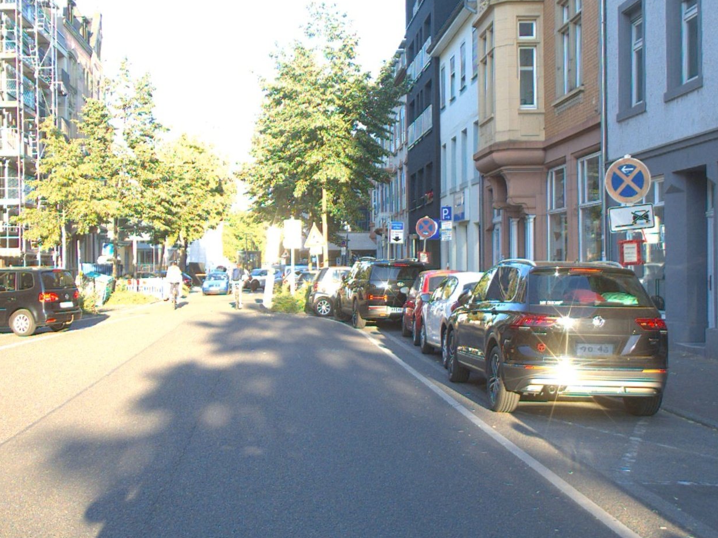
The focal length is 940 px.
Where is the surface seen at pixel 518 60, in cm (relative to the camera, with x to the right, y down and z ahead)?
(414, -521, 2483)

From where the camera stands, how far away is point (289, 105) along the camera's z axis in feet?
116

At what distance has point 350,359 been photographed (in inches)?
650

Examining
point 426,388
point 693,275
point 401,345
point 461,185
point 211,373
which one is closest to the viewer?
point 426,388

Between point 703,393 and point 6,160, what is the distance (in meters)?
34.7

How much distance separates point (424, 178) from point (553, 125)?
19.4m

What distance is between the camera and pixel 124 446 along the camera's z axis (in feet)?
26.9

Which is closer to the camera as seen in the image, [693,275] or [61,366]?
[61,366]

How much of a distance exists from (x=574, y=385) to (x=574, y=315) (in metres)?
0.69

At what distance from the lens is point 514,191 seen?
82.7ft

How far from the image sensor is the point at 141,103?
142ft

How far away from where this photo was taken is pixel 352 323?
26386 mm

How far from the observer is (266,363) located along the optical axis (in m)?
15.6

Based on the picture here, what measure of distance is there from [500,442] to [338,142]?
26871 millimetres

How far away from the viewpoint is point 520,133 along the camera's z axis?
24803 mm

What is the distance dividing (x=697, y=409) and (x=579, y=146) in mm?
12057

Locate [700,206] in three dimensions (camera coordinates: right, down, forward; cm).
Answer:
(599, -104, 1693)

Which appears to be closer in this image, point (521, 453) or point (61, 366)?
point (521, 453)

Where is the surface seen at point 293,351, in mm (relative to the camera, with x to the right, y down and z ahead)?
(-1264, 1507, 17956)

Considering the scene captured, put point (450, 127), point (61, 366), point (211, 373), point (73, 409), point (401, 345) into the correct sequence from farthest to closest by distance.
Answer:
point (450, 127) > point (401, 345) > point (61, 366) > point (211, 373) > point (73, 409)

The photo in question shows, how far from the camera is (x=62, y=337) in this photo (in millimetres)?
22776

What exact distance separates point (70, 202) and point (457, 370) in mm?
22930

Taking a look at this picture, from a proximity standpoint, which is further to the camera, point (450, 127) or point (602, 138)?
point (450, 127)
